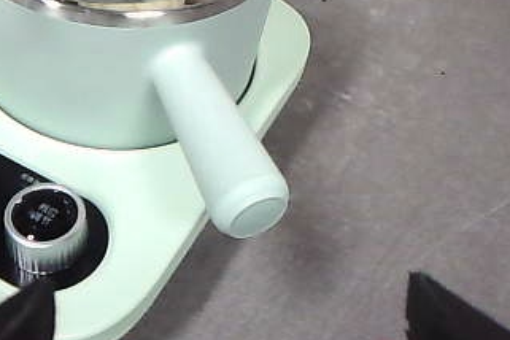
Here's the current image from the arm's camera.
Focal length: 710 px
Q: How far left or right should I steer the arm to line up with the handle near (243, 189)?
A: 4 mm to the right
Q: if the hand moves 79 mm straight ahead, does it still fall short of the handle near (243, 189)
A: yep
